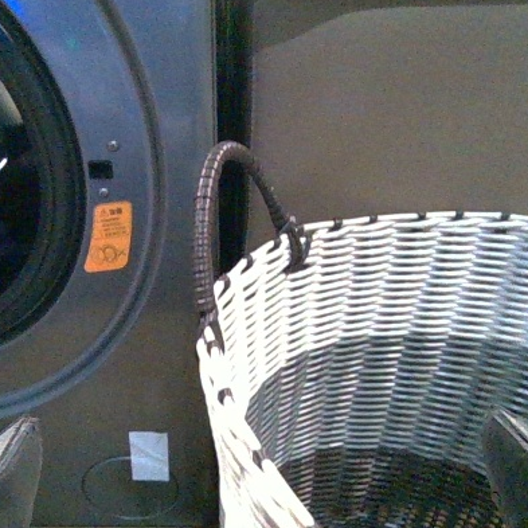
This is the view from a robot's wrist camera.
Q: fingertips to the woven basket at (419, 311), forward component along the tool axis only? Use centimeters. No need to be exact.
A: 31
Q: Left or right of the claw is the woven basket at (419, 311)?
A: right
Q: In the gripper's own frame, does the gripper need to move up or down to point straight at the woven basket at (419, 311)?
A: down
